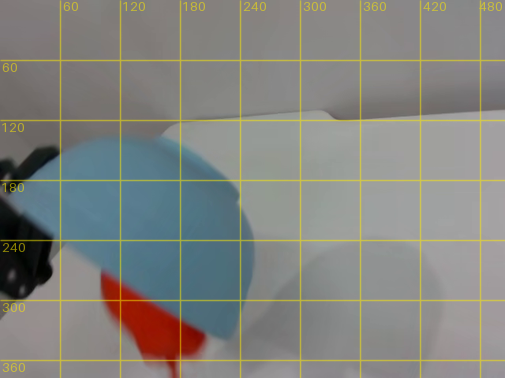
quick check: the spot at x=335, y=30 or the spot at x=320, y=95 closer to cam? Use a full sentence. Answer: Measured from the camera, the closer of the spot at x=335, y=30 and the spot at x=320, y=95 is the spot at x=335, y=30.
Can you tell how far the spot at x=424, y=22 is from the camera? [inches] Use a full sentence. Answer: Along the camera's viewing axis, the spot at x=424, y=22 is 17.9 in out.
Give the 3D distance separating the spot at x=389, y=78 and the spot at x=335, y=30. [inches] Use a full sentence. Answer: A string stretched from the spot at x=389, y=78 to the spot at x=335, y=30 would measure 3.1 in.
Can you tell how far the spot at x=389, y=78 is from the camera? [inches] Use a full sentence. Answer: From where the picture was taken, the spot at x=389, y=78 is about 20.7 in away.
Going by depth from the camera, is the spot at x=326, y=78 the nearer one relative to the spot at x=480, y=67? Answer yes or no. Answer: no
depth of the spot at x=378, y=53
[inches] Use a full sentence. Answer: The range from the camera to the spot at x=378, y=53 is 19.9 in.
